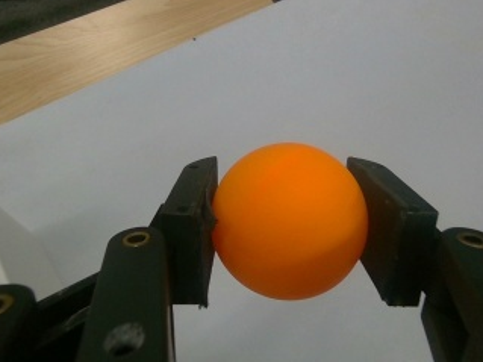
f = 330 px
<question>The orange ball width?</question>
<answer>3.9 cm</answer>
<question>How far back from the lens is the orange ball?</question>
<answer>8.1 cm</answer>
